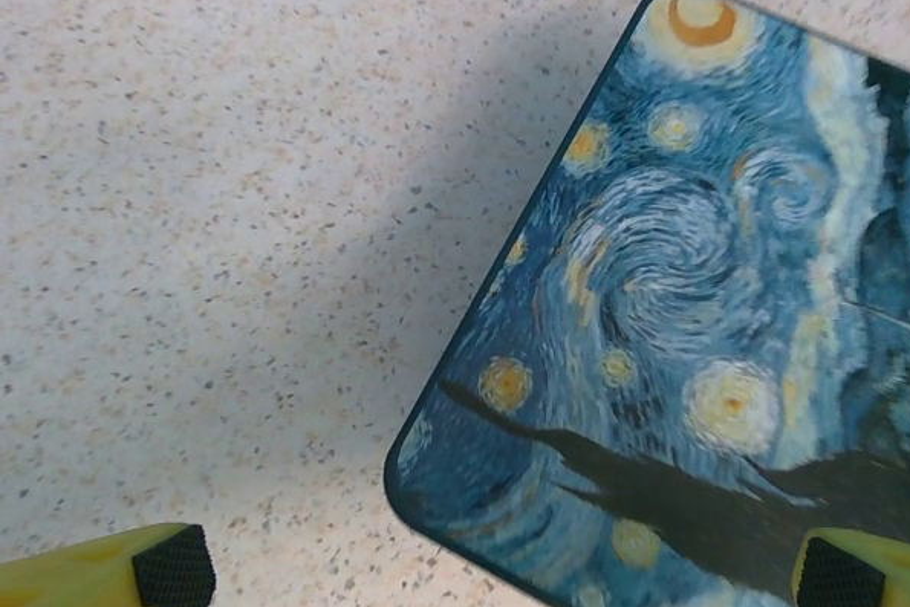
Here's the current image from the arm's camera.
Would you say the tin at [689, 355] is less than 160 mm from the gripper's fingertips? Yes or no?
Yes.
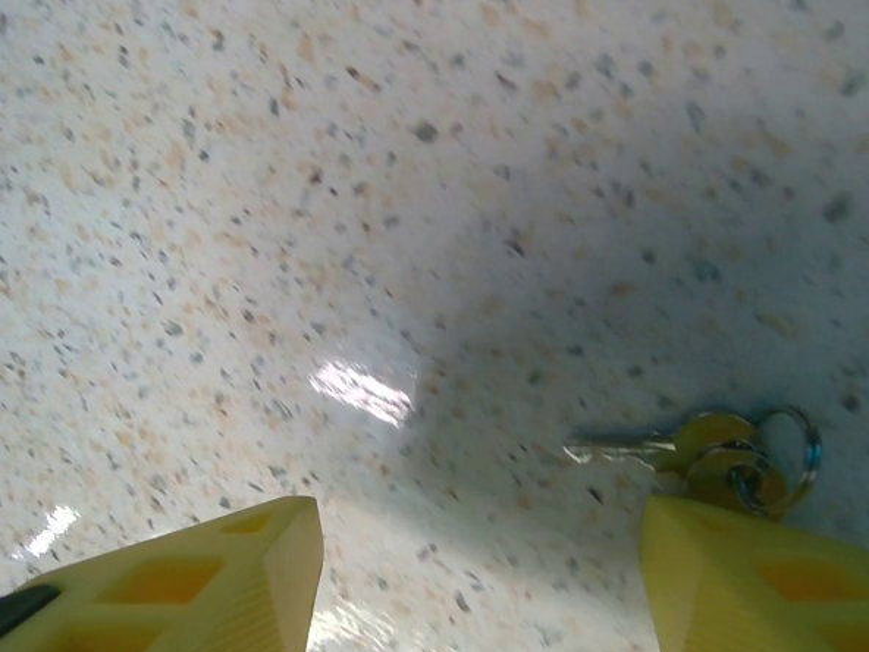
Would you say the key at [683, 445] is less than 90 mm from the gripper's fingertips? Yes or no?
Yes.
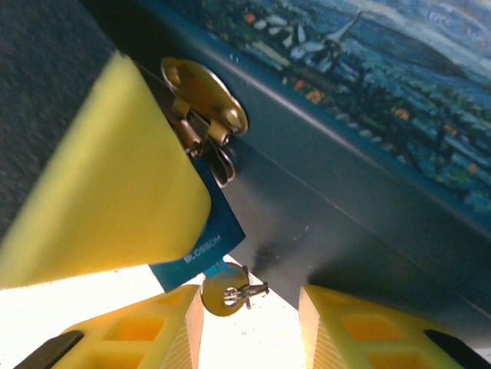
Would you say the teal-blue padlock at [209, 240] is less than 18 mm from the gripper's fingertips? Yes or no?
No.
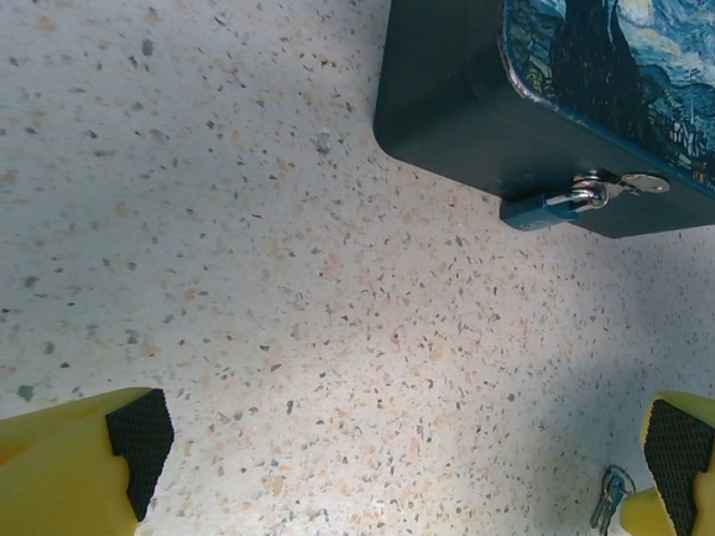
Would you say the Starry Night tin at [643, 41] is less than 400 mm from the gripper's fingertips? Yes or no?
Yes.
